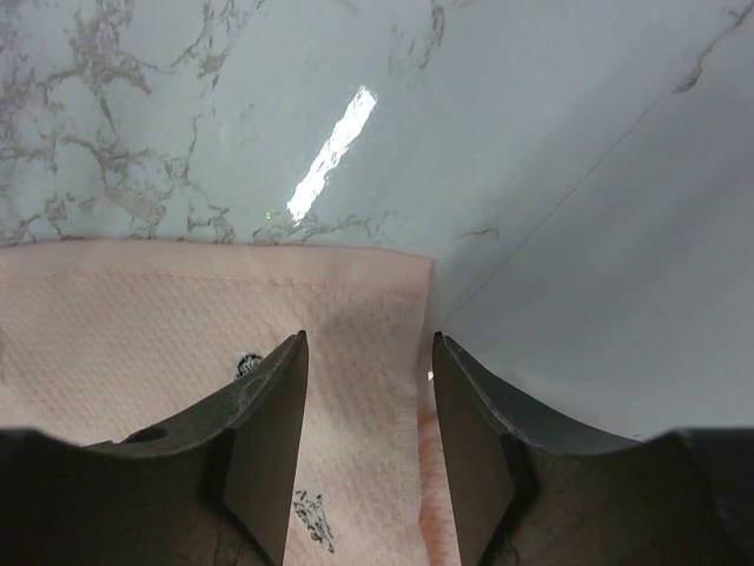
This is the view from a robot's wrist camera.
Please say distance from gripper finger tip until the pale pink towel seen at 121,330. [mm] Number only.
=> 108
